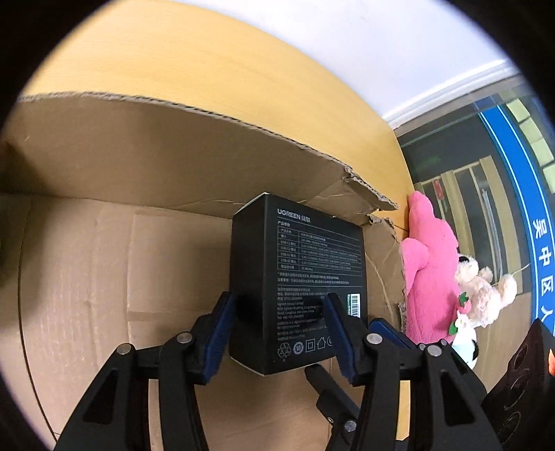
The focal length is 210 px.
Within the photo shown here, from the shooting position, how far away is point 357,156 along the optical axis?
33.4cm

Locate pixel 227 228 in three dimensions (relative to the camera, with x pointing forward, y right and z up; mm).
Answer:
(152, -38, 9)

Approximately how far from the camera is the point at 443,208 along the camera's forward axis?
51.5 centimetres

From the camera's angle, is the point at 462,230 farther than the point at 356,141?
Yes

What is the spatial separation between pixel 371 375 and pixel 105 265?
146mm

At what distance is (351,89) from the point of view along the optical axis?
1.481ft

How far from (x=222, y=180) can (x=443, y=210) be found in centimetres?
67.4

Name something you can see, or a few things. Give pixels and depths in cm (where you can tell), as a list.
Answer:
- cream plush bear (482, 288)
- open cardboard carton (103, 156)
- black UGREEN box (298, 278): 12.3 cm

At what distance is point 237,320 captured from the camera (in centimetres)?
12.2

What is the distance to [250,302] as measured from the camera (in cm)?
11.6

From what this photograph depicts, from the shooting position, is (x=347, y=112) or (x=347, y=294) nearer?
(x=347, y=294)

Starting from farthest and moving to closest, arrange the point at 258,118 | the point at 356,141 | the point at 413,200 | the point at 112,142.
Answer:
the point at 413,200, the point at 356,141, the point at 258,118, the point at 112,142

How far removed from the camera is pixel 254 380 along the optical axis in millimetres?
135

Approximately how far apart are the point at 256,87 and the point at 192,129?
0.21m

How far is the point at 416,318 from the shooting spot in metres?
0.23

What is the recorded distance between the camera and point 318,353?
0.391 feet

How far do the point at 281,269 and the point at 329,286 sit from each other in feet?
0.13

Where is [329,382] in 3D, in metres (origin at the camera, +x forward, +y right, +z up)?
(0.108, 0.030, -0.087)
